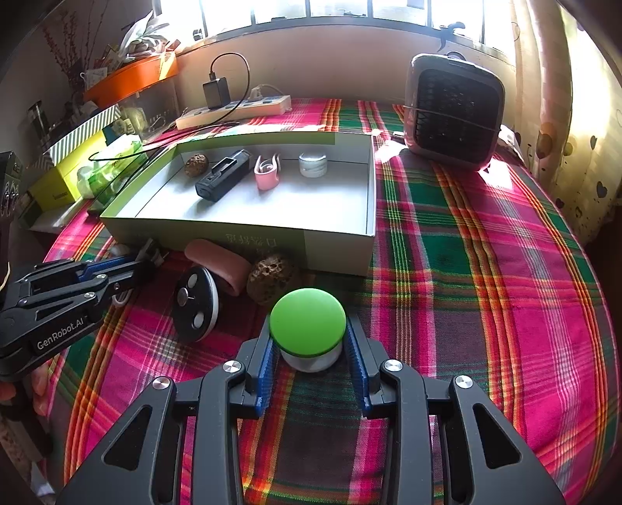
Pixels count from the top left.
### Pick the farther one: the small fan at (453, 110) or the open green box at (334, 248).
the small fan

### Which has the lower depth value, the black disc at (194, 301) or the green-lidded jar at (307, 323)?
the green-lidded jar

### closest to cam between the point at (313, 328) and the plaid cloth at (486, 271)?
the point at (313, 328)

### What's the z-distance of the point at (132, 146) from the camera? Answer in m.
about 0.30 meters

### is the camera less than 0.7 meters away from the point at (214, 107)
yep

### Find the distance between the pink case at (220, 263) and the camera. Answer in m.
about 0.13 meters

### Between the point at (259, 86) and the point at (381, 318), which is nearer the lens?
the point at (381, 318)

